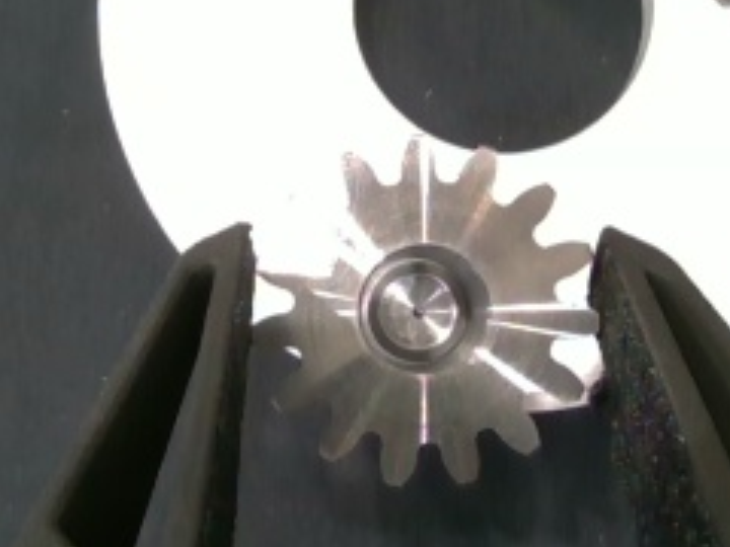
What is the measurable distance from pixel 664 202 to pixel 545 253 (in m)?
0.055

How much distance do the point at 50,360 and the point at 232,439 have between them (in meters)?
0.089

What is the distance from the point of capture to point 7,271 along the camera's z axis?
0.578ft

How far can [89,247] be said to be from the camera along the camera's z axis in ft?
0.579

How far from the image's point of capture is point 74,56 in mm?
177

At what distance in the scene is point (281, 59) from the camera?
0.170 meters

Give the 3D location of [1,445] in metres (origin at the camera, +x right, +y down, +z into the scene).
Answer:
(-0.066, 0.031, 0.176)

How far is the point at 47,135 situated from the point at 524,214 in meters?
0.095

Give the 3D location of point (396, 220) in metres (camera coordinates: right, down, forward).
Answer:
(0.004, -0.006, 0.120)

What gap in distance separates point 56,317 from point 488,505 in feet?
0.278

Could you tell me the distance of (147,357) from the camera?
0.095m

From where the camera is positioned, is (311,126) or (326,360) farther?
(311,126)

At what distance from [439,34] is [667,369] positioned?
3.70 inches

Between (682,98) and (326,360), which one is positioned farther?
(682,98)

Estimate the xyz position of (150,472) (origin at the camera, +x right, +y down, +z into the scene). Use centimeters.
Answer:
(-2.0, 1.8, 9.1)

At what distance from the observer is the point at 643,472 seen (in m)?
0.105

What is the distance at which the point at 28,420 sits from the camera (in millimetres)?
176

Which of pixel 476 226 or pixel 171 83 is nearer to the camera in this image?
pixel 476 226

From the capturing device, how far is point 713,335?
0.337 ft

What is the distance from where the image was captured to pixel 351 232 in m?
0.120

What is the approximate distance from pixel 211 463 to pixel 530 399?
5.0 cm
